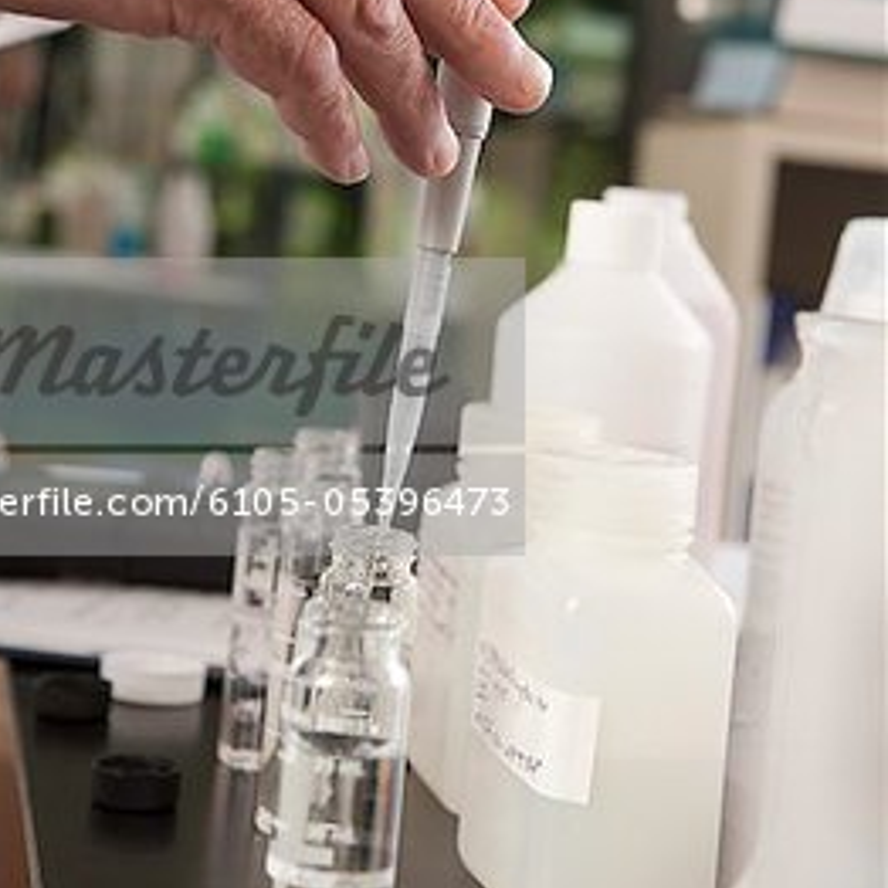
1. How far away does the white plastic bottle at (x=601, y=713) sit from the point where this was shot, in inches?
Depth: 36.2 in.
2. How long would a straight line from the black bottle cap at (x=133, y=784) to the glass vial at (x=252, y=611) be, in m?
That's roughly 0.101 m.
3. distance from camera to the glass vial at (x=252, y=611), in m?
It's about 1.103 m away.
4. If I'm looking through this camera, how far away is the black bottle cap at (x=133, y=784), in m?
Somewhere near 1.015 m.
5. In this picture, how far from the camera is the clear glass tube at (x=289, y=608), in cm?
Its depth is about 105.4 cm.
